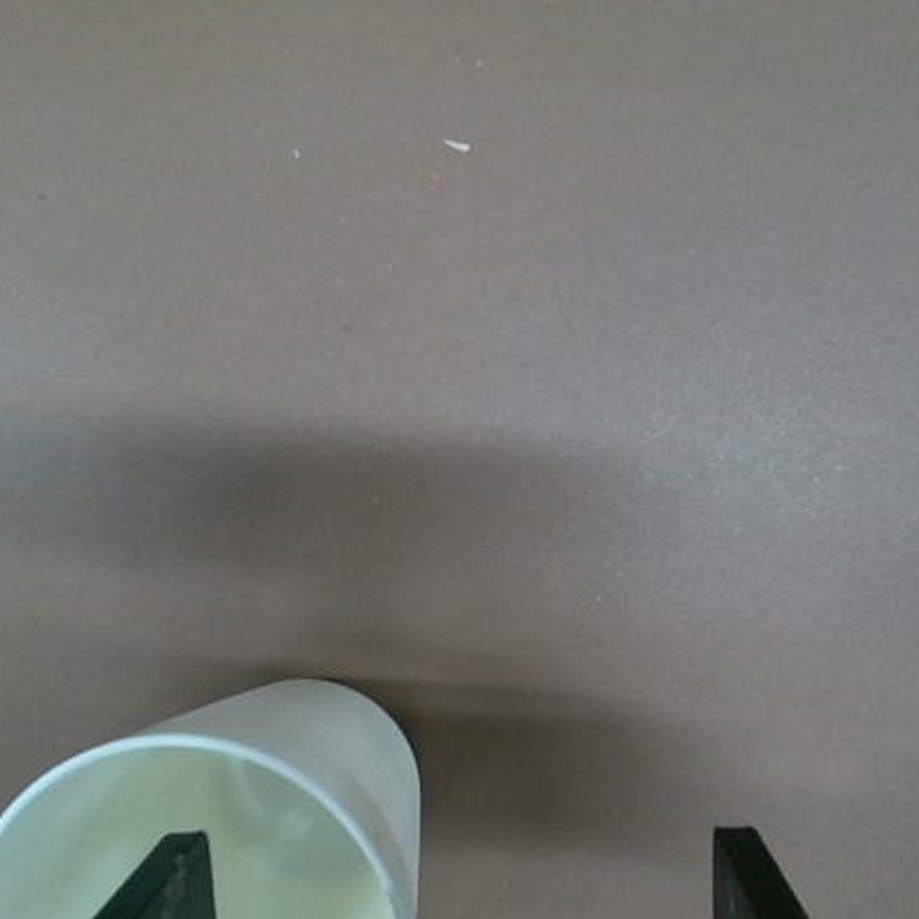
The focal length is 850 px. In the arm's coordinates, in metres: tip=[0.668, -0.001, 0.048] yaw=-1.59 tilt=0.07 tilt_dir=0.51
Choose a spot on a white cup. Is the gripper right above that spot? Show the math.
White cup: pixel (295, 770)
Spot straight below the gripper: (480, 755)
Gap right in the picture: about -0.023 m
Gap up in the picture: about 0.024 m
Picture right, in the arm's axes = (cos(yaw), sin(yaw)) = (cos(-1.59), sin(-1.59)) = (-0.019, -1.000)
Picture up, in the arm's axes = (-sin(yaw), cos(yaw)) = (1.000, -0.019)
Move = gap right * picture right + gap up * picture up = -0.023 * (-0.019, -1.000) + 0.024 * (1.000, -0.019) = (0.024, 0.023) m
New position = tip + move = (0.668, -0.001) + (0.024, 0.023) = (0.692, 0.022) m
Length of the move = sqrt(0.024^2 + 0.023^2) = 0.033 m
Lined up (within 0.02 m)? 0.033 >= 0.02, so no
